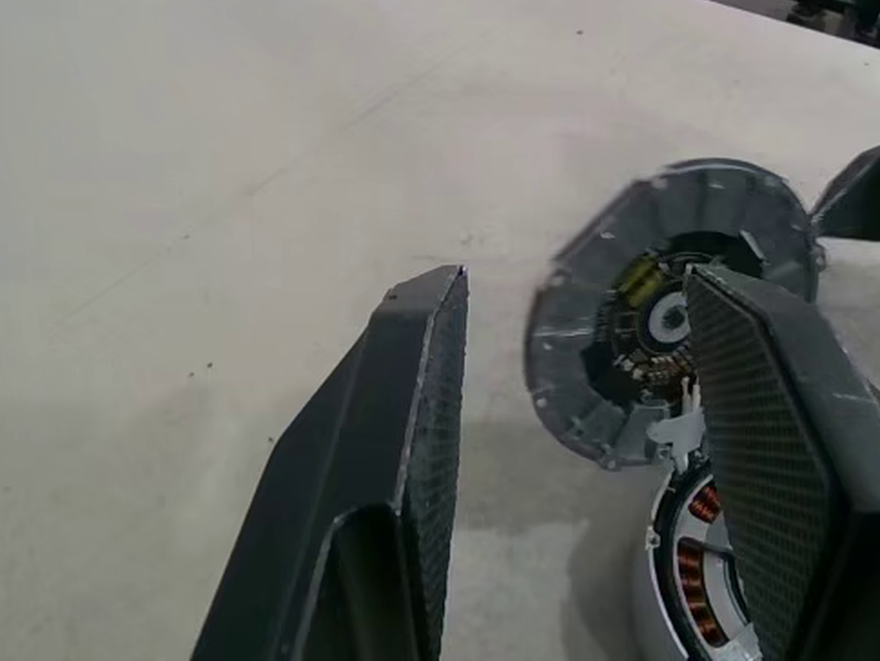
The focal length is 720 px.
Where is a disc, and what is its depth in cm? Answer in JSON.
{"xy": [608, 351], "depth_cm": 18.2}
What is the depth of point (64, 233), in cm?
28.3
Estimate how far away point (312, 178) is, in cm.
33.2
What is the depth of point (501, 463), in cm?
22.4
